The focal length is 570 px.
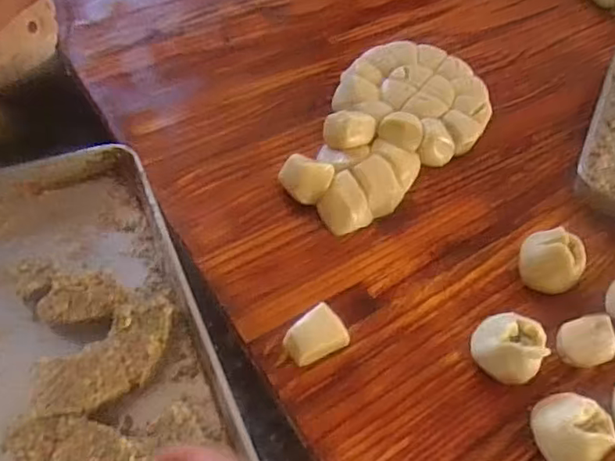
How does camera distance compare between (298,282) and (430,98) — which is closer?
(298,282)

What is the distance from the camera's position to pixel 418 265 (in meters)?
0.729

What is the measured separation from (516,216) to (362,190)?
0.739 feet

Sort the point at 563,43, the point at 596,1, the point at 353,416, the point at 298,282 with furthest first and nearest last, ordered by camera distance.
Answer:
the point at 596,1 → the point at 563,43 → the point at 298,282 → the point at 353,416

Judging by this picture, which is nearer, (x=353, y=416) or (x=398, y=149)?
(x=353, y=416)

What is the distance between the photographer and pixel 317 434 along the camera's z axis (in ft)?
1.911

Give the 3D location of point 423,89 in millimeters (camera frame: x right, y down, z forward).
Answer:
(174, -212, 861)

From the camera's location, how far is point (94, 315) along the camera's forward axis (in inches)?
24.05

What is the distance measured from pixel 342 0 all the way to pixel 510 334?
67.5 cm

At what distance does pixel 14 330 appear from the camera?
630 mm

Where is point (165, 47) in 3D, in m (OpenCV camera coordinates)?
(-0.224, -0.288, 0.883)

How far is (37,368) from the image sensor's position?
0.559 meters

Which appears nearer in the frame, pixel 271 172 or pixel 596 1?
pixel 271 172

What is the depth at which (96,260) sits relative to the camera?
701 mm

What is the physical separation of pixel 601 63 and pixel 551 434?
725 millimetres

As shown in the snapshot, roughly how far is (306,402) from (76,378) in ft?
0.783

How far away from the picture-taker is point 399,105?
0.845m

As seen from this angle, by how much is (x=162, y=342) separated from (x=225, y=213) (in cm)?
18.9

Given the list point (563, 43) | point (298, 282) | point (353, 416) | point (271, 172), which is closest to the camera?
point (353, 416)

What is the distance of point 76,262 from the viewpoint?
69.3 cm

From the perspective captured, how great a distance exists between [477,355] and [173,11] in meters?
0.722

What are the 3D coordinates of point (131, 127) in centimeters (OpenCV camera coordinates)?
(-24.8, -14.5, 78.8)

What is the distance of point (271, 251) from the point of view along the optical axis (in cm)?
70.3
